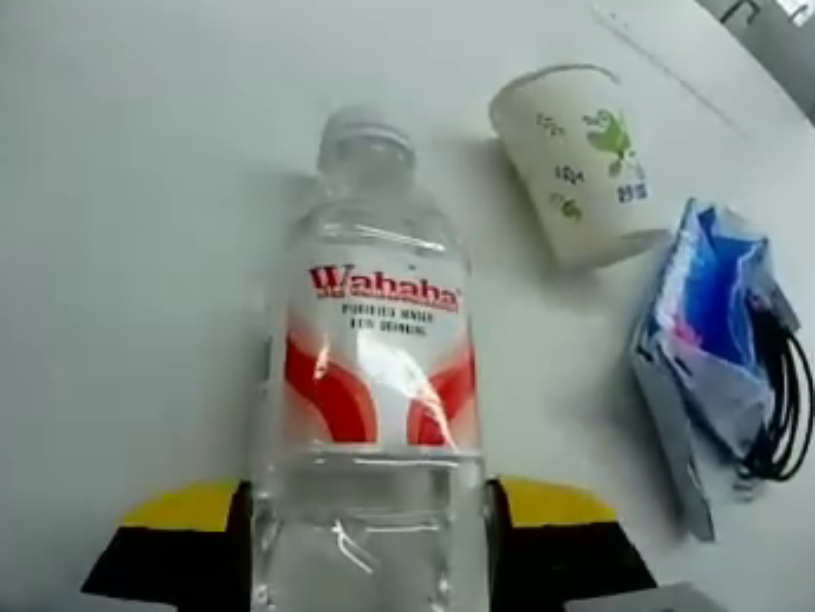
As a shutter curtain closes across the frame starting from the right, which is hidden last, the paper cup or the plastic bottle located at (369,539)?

the plastic bottle

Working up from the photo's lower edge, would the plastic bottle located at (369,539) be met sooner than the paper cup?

yes

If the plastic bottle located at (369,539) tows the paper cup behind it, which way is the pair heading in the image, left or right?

left

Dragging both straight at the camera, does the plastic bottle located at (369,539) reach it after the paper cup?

no

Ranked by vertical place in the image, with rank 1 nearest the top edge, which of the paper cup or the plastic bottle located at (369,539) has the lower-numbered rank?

the paper cup

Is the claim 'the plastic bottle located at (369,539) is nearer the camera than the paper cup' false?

no

